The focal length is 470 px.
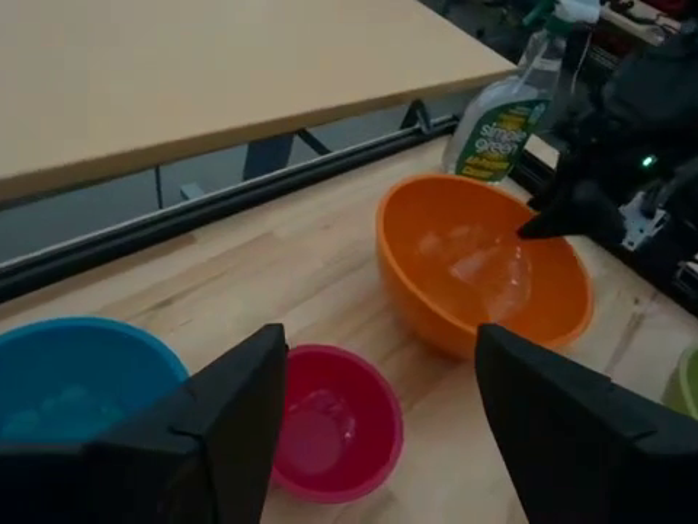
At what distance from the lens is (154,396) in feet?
1.058

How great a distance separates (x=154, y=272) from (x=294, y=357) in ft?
0.549

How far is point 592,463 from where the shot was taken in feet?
0.214

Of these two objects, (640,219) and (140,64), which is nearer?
(140,64)

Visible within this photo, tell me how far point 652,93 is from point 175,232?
1.422 feet

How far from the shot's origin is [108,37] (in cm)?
60.5

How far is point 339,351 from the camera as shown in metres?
0.380

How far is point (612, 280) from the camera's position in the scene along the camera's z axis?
2.166 ft

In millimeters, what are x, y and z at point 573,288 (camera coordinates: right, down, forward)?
(223, 27, 467)

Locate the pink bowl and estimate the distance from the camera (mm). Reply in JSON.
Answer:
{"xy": [336, 422], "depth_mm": 382}

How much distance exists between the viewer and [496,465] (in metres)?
0.411

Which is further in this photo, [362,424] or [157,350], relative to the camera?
[362,424]

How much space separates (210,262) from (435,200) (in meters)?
0.248

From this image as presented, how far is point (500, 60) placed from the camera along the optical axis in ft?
3.300

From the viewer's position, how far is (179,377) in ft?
1.008

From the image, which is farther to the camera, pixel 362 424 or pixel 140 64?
pixel 140 64

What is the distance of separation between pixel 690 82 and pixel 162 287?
459mm

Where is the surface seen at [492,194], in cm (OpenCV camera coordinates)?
(16.0, -7.6, 52.8)
